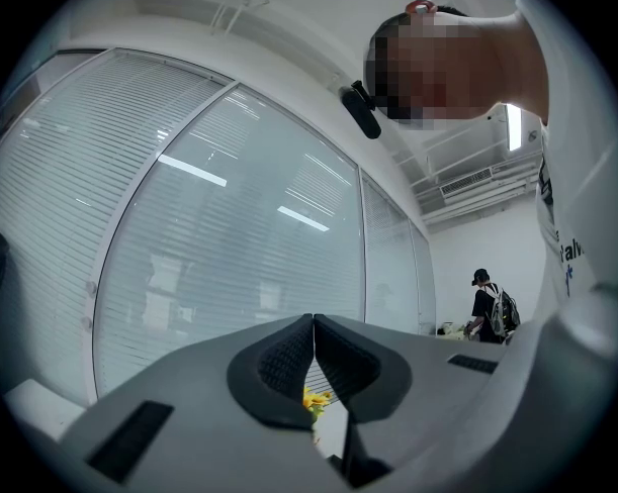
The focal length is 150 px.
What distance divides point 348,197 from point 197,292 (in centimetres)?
91.0

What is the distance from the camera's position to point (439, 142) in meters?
1.518

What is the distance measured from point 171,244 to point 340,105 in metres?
2.030

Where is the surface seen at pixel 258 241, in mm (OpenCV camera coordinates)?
(-176, -15, 518)

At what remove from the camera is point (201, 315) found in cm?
36.1

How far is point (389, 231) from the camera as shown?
1.209 meters

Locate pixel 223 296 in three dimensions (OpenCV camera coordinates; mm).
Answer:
(-256, 150, 411)

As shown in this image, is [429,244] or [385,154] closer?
[385,154]

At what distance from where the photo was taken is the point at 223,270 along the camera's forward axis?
42.7 centimetres

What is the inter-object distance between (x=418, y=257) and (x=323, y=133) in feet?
5.606

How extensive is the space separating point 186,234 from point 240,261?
0.182 m

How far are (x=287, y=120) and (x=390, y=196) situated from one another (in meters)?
1.216

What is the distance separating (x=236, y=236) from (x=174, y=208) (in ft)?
0.697

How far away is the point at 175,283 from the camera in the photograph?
13.20 inches

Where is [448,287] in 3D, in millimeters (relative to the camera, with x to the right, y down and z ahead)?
(2243, 678, 1914)

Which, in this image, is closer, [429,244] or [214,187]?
[214,187]

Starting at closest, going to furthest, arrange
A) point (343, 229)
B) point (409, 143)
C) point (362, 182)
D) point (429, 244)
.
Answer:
point (343, 229) → point (362, 182) → point (409, 143) → point (429, 244)

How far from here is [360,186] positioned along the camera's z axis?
105.9cm

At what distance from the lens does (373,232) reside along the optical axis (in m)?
1.014

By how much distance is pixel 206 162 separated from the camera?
445 mm

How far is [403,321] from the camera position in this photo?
1.048 meters

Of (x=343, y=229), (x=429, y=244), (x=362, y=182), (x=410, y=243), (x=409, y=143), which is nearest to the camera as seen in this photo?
(x=343, y=229)

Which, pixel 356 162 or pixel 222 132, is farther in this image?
pixel 356 162
